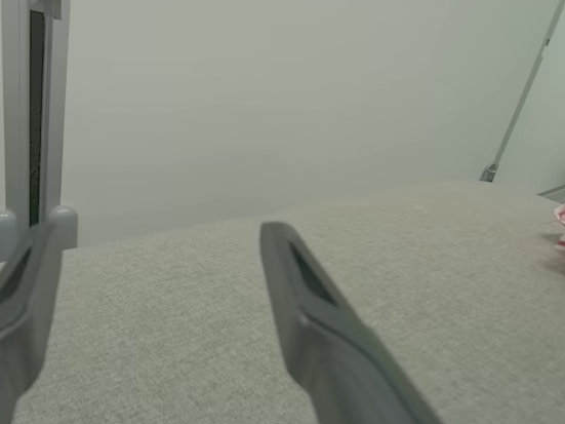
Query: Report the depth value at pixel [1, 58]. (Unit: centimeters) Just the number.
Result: 48.9
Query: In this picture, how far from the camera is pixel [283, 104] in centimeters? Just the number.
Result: 77.7
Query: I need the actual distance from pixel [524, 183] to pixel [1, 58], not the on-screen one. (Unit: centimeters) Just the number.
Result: 123.3
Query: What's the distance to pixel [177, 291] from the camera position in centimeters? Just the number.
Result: 28.8
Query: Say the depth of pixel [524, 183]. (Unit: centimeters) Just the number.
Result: 135.3
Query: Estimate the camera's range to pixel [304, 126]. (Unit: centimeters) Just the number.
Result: 82.7
